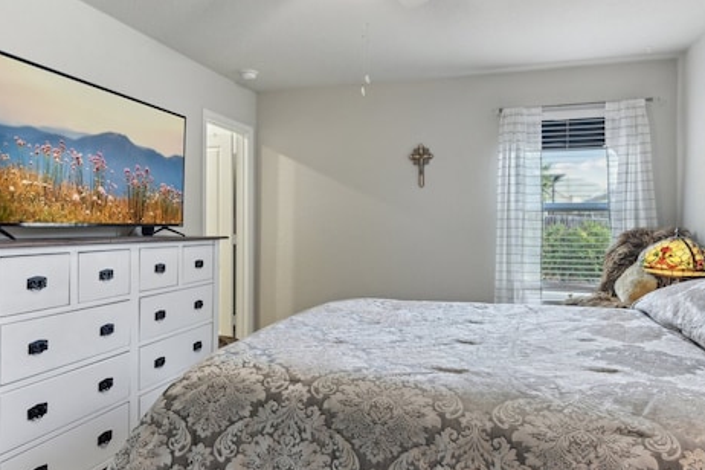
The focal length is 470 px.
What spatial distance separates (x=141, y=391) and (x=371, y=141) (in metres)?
2.69

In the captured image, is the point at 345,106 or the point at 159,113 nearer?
the point at 159,113

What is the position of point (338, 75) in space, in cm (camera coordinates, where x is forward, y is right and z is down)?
(401, -11, -137)

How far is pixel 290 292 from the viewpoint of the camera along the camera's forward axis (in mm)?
4492

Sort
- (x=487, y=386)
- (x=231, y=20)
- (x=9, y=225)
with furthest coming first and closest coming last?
1. (x=231, y=20)
2. (x=9, y=225)
3. (x=487, y=386)

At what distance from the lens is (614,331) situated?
1.80 meters

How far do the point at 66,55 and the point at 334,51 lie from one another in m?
1.67

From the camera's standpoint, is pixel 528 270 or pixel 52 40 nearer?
pixel 52 40

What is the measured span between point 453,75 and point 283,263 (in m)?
2.31

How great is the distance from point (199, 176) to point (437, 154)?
198 cm

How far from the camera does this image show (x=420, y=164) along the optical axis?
405cm

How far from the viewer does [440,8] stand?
268 cm

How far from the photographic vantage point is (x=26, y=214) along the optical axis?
2.32 m

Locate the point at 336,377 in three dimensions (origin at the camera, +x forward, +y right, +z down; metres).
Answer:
(1.31, -0.04, 0.40)

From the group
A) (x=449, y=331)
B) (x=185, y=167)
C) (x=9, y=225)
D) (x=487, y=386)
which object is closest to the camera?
(x=487, y=386)

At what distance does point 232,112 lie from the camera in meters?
4.25

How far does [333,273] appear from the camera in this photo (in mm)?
4352

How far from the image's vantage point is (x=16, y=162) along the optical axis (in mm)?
2262

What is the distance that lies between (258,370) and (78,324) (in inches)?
48.4

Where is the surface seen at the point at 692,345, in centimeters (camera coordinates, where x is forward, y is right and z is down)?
(157, 120, 39)

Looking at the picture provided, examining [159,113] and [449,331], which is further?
[159,113]

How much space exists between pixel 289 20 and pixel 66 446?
2520mm

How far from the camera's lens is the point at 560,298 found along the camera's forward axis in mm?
3686
